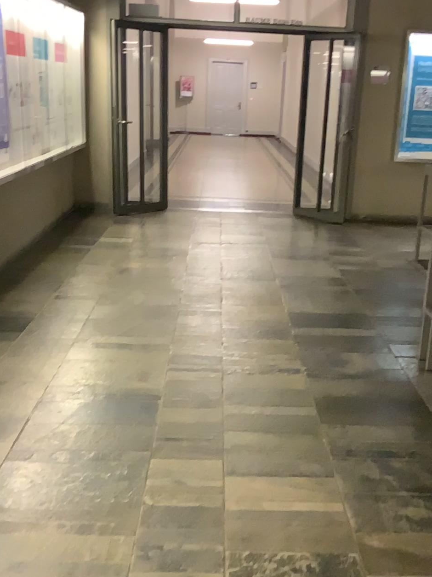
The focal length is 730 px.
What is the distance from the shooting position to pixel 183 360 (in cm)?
416

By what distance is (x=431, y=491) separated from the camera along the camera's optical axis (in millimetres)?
2844

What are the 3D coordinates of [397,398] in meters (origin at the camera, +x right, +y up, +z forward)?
(0.94, -0.57, 3.75)

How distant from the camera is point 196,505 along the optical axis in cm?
270

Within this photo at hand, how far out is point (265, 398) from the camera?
3.68m

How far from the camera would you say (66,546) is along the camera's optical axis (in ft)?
7.98

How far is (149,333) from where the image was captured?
15.1 feet

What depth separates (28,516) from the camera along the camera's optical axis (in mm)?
2606

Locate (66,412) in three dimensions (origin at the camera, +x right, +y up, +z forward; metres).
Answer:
(-0.70, -0.58, 3.46)

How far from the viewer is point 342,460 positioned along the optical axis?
3068mm

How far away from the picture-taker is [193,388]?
3.78m
